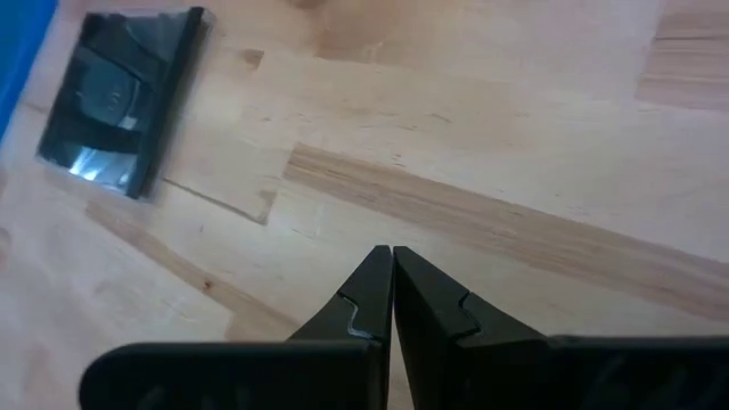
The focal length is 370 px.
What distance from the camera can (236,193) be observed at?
19.2cm

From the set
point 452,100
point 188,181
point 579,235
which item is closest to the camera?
point 579,235

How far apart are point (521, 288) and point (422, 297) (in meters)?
0.065

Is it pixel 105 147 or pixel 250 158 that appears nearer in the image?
pixel 250 158

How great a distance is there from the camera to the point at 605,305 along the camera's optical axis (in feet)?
0.370

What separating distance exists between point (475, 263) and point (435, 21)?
0.104 meters

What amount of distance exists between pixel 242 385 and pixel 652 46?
154 mm

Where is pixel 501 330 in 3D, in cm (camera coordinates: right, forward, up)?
(2.3, 6.0, -2.1)

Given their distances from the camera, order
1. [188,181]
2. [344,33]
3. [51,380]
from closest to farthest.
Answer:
[344,33] → [188,181] → [51,380]

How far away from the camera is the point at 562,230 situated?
0.401ft

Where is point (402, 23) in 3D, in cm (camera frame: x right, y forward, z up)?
(1.8, 16.7, 8.1)

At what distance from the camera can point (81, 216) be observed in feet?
0.825

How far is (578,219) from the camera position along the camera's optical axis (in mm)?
121

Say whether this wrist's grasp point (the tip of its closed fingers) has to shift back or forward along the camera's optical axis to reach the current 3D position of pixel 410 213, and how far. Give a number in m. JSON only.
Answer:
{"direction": "forward", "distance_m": 0.038}

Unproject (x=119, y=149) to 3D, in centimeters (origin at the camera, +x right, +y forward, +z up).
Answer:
(-15.9, 23.9, 3.4)

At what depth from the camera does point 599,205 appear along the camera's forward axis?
0.119 meters

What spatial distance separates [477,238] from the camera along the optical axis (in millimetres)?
134

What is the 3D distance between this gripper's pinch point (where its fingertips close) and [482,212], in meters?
0.044

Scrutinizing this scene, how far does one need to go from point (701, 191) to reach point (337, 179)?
125 millimetres

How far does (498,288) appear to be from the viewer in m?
0.127

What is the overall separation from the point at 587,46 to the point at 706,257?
0.256 feet

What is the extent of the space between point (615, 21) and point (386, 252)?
0.115 m

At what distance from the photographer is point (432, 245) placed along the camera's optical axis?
5.55 inches

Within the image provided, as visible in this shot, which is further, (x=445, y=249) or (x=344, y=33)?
(x=344, y=33)

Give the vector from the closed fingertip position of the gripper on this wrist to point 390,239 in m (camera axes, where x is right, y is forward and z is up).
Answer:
(0.000, 0.040, 0.003)

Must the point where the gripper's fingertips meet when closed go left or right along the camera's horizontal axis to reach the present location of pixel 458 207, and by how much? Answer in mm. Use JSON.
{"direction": "right", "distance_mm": 25}

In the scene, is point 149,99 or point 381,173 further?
point 149,99
